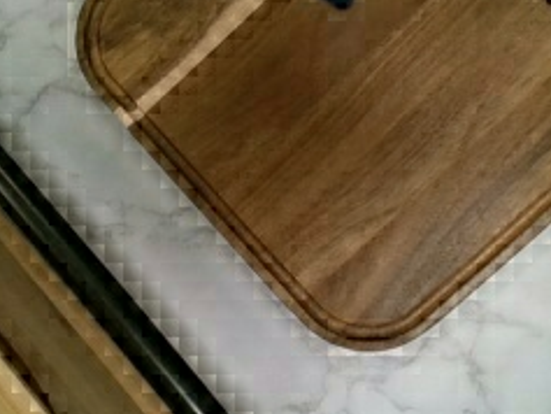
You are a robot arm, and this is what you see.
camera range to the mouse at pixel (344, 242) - can't see any mouse
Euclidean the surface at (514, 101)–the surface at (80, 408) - 30.2 centimeters
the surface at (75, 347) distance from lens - 43.7 centimeters
